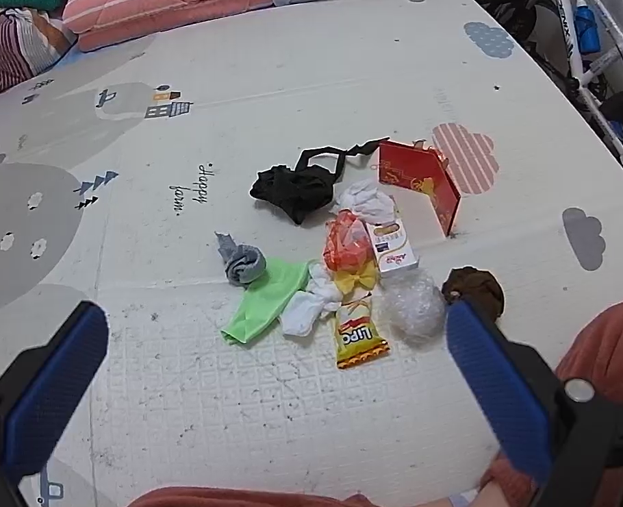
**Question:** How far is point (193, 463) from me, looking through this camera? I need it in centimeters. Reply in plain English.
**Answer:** Point (193, 463) has a depth from the camera of 46.2 cm.

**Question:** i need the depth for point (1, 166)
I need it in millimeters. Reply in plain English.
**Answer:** Seen from the camera, point (1, 166) lies at a depth of 777 mm.

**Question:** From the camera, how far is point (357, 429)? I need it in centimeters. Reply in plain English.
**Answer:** Point (357, 429) appears at a camera distance of 47.6 cm.

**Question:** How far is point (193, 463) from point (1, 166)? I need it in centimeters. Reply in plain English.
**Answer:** Measured point to point, point (193, 463) and point (1, 166) are 80.5 cm apart.

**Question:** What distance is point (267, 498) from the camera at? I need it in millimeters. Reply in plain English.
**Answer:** Point (267, 498) sits 378 mm from the camera.

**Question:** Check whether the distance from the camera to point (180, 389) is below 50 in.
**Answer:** Yes

